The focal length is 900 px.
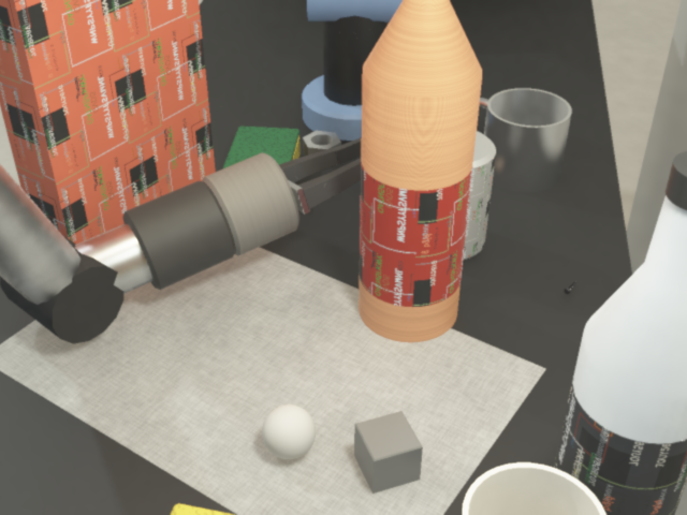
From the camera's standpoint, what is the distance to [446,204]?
689 millimetres

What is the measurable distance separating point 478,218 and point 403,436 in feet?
0.884

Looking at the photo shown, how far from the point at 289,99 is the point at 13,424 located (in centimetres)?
57.6

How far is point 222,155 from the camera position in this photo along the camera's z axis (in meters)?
1.018

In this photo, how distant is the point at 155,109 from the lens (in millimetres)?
825

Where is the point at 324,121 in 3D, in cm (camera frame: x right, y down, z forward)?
(-2.2, -15.7, 103.4)

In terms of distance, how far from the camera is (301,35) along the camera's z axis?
4.209ft

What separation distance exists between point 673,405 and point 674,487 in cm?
7.6

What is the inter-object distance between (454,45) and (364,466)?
30.6 centimetres

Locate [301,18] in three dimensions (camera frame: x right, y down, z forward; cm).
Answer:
(-6.3, -35.5, 133.3)

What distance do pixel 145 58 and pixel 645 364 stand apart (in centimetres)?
52.0

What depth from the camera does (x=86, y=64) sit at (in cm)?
73.8

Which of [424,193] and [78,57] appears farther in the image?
[78,57]

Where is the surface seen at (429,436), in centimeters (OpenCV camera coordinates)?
(6.6, 13.6, 68.6)

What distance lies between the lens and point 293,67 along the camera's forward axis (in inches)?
47.30

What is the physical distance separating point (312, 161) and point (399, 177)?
19.5cm

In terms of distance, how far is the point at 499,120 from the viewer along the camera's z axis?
3.031 feet

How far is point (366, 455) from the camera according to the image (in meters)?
0.635

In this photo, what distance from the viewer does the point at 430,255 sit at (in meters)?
0.715
